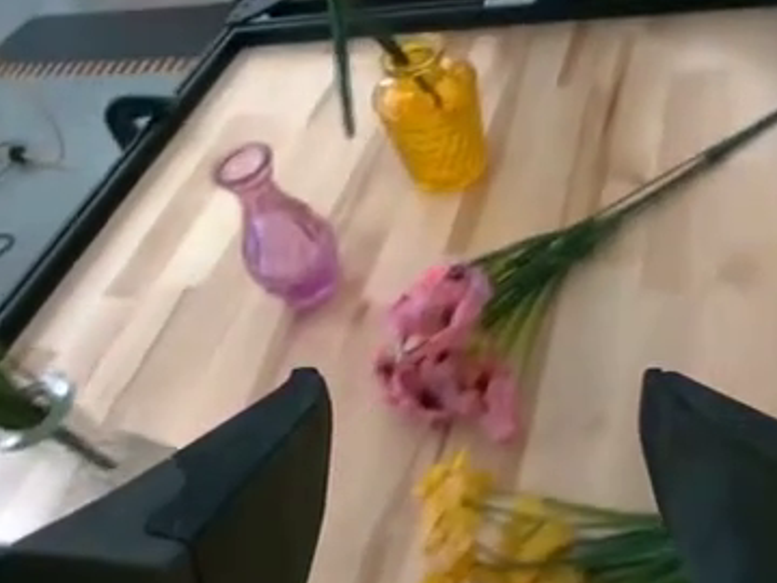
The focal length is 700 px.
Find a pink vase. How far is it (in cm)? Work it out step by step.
Location: (279, 229)
Edge pixels: (219, 162), (330, 298)
Apparent size = sqrt((330 - 219)**2 + (298 - 162)**2) = 176 px
True size ~ 11.4 cm
Distance from the camera = focal length * true size / apparent size = 700 * 11.4 / 176 = 45.3 cm
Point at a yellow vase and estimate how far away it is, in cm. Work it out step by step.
Location: (430, 106)
Edge pixels: (417, 37), (441, 193)
Apparent size = sqrt((441 - 417)**2 + (193 - 37)**2) = 158 px
True size ~ 10.8 cm
Distance from the camera = focal length * true size / apparent size = 700 * 10.8 / 158 = 47.8 cm
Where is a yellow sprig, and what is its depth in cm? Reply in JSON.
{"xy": [506, 562], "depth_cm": 29.6}
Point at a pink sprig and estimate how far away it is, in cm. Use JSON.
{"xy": [452, 344], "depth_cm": 34.7}
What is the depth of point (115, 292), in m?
0.535
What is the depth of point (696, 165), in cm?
45.9
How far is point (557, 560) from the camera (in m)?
0.297
